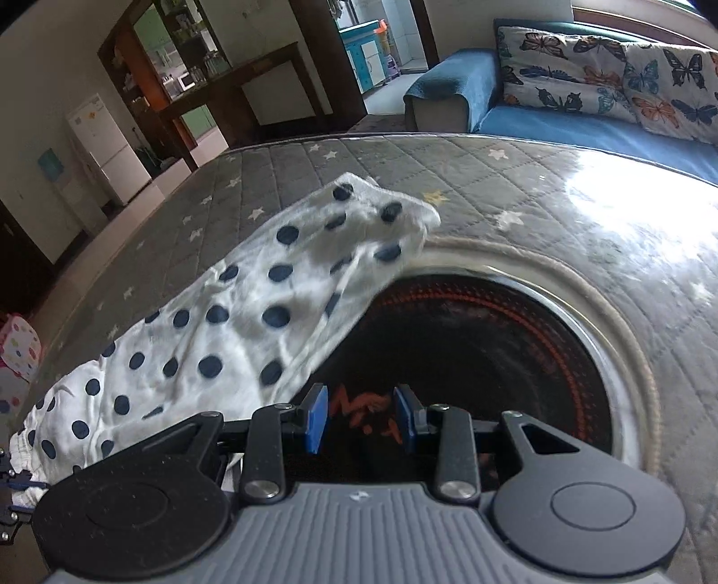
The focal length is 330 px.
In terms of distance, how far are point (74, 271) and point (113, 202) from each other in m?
1.060

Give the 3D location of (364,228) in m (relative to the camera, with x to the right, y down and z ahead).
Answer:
(0.004, -0.062, 0.241)

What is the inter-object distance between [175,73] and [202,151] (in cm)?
145.7

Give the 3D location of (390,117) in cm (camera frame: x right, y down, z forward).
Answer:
(22.7, -137.9, 208.6)

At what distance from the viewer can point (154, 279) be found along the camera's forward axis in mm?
371

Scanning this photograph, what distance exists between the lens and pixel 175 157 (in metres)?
3.627

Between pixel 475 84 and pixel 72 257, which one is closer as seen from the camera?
pixel 475 84

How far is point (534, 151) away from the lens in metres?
0.299

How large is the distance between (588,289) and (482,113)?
1.086 metres

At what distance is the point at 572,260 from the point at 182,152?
2.640 meters

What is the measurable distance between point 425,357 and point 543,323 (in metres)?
0.079

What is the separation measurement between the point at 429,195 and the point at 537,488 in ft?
0.940

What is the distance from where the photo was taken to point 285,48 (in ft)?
5.510

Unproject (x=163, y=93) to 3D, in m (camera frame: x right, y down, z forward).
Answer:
(-2.417, -2.725, 2.976)

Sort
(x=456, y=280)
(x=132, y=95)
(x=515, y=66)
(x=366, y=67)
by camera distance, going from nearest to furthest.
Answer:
1. (x=456, y=280)
2. (x=515, y=66)
3. (x=366, y=67)
4. (x=132, y=95)

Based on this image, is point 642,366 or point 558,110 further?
point 558,110

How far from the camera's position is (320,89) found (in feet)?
6.544

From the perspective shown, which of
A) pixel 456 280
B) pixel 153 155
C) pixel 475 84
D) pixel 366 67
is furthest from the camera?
pixel 153 155

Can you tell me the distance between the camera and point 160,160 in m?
3.667

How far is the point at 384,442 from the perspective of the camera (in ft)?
0.588

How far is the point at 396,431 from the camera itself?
0.595 feet

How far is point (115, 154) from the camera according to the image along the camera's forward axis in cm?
287.3
